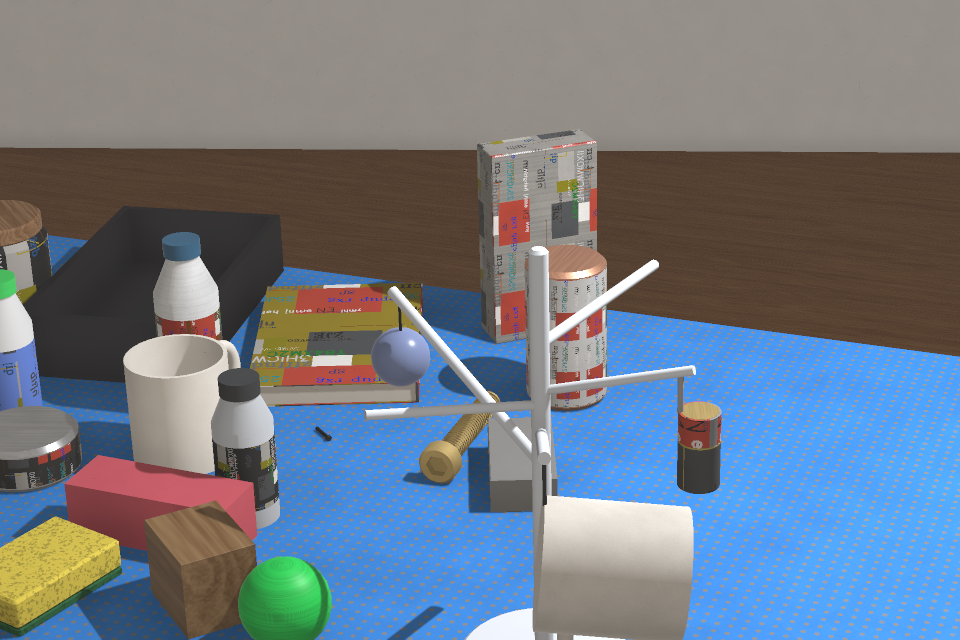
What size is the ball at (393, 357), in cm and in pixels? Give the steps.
Actual size ≈ 3.9 cm
Endpoints: (371, 357), (429, 357)
Apparent size = 429 - 371 = 58 px
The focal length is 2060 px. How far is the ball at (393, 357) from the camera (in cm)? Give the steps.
Depth = focal length · actual size / apparent size = 2060 · 3.9 / 58 = 138.5 cm
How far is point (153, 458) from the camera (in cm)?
158.7
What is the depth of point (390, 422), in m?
1.666
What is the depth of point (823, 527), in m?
1.497
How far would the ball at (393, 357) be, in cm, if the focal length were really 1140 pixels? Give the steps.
Depth = focal length · actual size / apparent size = 1140 · 3.9 / 58 = 76.7 cm
